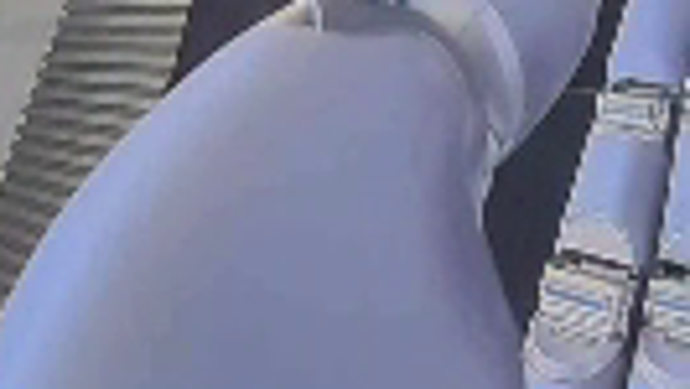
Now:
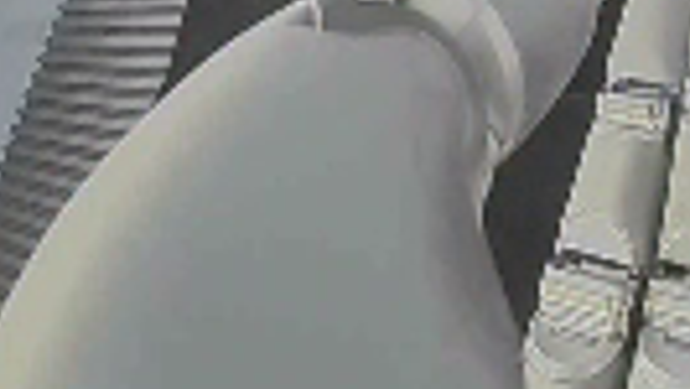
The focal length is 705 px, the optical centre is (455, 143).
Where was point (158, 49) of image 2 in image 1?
[163, 48]
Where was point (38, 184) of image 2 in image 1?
[47, 183]
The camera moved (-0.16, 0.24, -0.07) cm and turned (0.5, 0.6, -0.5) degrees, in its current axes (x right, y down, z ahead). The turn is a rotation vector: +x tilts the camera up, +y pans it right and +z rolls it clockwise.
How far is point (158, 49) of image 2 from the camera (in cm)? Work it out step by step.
In image 1: (163, 48)
Lens distortion: too large to triangulate
Depth ≈ 112.8 cm
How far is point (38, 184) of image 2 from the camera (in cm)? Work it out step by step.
In image 1: (47, 183)
Lens distortion: too large to triangulate
Depth ≈ 112.3 cm
